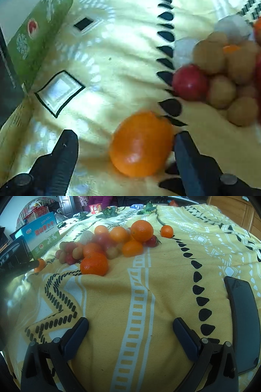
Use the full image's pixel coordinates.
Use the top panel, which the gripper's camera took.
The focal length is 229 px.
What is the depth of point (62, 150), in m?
0.095
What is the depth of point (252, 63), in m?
0.153
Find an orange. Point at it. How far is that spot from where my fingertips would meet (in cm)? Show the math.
Where the fingertips would meet: at (128, 138), depth: about 13.1 cm
Orange: at (142, 145), depth: about 11.6 cm
Forward = object depth - fingertip depth = 11.6 - 13.1 = -1.5 cm
Right of the fingertips: about 0.8 cm
Down from the fingertips: about 0.0 cm
Straight-line distance = sqrt(forward^2 + right^2 + down^2) = sqrt((-1.5)^2 + 0.8^2 + 0.0^2) = 1.7 cm
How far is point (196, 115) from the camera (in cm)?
15.7
